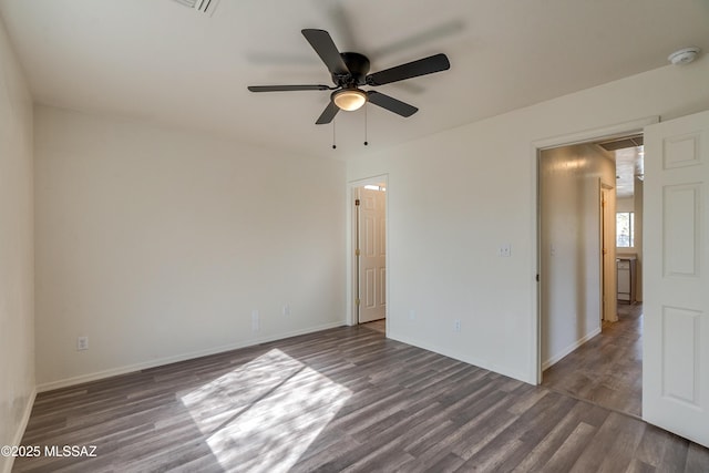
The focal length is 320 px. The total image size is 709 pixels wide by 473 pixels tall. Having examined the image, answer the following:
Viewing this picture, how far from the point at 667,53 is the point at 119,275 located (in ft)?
15.5

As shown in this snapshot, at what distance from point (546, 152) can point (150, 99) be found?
372 cm

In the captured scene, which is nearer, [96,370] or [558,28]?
[558,28]

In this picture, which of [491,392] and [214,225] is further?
[214,225]

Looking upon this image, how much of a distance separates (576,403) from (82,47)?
429cm

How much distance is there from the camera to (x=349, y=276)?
16.1 feet

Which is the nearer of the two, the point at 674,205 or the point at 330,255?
the point at 674,205

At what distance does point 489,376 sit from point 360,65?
9.52 ft

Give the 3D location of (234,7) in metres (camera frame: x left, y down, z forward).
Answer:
(0.63, -1.20, 1.68)

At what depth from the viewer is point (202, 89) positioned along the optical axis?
255 cm

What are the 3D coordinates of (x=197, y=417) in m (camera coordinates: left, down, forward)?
(1.15, 1.33, 2.37)

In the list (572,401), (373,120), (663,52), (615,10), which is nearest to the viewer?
(615,10)

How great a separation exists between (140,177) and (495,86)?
3.42 m

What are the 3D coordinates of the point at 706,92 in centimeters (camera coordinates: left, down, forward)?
(-228, -93, 209)

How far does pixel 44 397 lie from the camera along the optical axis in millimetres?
2682

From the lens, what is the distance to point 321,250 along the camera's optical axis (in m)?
4.68

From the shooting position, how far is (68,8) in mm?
1680

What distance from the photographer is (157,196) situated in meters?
3.37

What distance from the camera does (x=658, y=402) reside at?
2215mm

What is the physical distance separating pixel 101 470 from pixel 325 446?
4.18 feet

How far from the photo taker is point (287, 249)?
4.33 m

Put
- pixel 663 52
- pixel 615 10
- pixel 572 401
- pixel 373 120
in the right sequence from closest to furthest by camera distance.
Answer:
pixel 615 10
pixel 663 52
pixel 572 401
pixel 373 120

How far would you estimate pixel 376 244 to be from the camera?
5.18m
